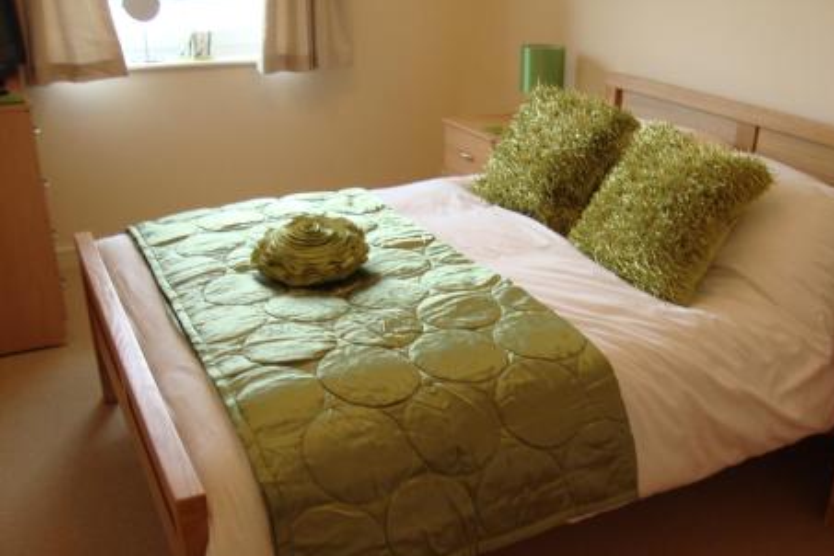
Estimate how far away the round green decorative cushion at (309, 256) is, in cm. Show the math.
Endpoints: (251, 253), (368, 253)
Actual span ≈ 30.1 cm
Span in pixels = 368 − 251 = 117 px
Focal length ≈ 860 px
Distance from the camera = focal length × actual span / span in pixels = 860 × 30.1 / 117 = 221.2 cm
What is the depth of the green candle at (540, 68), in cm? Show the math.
Endpoints: (528, 43), (528, 92)
Actual span ≈ 20.2 cm
Span in pixels = 92 − 43 = 49 px
Distance from the camera = focal length × actual span / span in pixels = 860 × 20.2 / 49 = 354.5 cm
